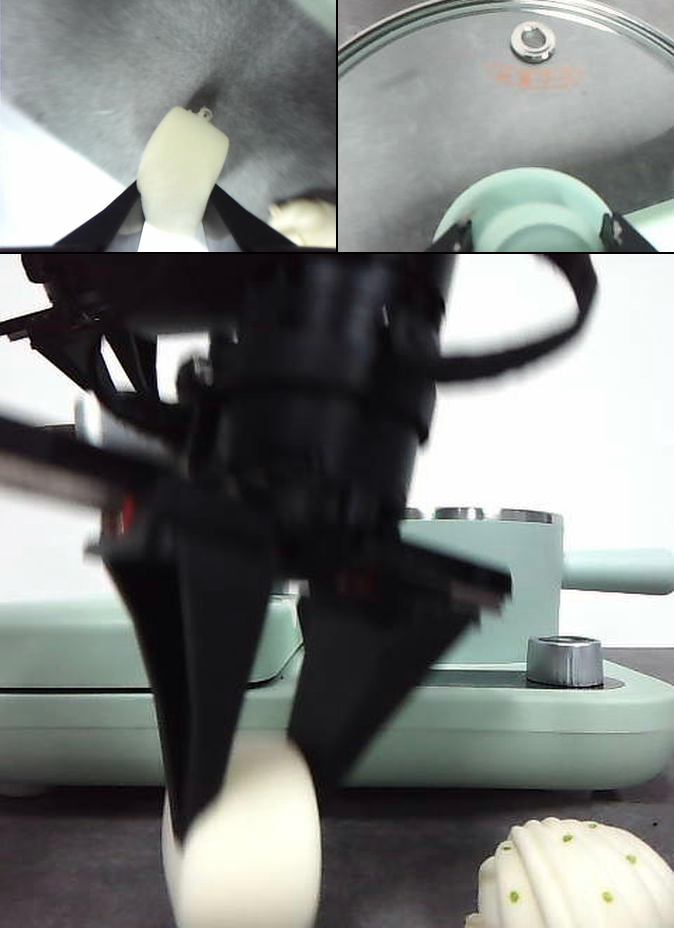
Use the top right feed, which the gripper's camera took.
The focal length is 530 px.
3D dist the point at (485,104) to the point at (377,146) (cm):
7.4
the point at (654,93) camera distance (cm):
35.5
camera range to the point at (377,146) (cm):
35.0
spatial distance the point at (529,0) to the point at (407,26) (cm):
3.5
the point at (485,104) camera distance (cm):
35.2
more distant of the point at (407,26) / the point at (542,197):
point at (407,26)
